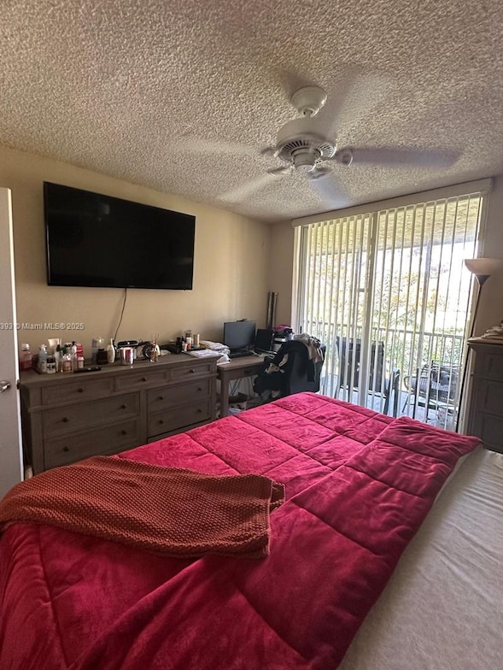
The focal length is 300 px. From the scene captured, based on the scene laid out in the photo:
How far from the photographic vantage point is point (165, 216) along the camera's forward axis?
2848 mm

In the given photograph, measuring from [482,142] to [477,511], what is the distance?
2.15m

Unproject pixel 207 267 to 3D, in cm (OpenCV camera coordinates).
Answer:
(-50, -78, 346)

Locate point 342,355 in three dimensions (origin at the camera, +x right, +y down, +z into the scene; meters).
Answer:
(1.05, 0.23, 3.55)

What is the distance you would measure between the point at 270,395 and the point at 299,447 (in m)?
1.66

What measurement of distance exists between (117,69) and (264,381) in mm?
2548

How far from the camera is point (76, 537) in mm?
935

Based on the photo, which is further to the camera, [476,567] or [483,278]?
[483,278]

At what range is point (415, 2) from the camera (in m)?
1.04

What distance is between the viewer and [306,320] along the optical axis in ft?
12.7

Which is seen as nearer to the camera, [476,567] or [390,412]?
[476,567]

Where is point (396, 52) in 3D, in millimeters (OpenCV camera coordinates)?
(604, -1177, 1240)

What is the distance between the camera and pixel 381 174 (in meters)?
2.47

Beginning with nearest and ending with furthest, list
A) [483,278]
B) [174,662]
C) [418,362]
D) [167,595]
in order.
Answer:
[174,662] < [167,595] < [483,278] < [418,362]

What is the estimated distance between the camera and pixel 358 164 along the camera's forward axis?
7.45 feet

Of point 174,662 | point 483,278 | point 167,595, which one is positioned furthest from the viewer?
point 483,278

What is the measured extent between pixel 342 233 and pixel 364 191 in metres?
0.63

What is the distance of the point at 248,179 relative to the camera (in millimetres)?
2600

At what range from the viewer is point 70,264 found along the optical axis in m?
2.39

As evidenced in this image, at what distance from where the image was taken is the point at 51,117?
1726 millimetres

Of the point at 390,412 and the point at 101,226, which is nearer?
the point at 101,226

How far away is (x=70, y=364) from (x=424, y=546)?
2.33 meters

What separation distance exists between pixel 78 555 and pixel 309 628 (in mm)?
649
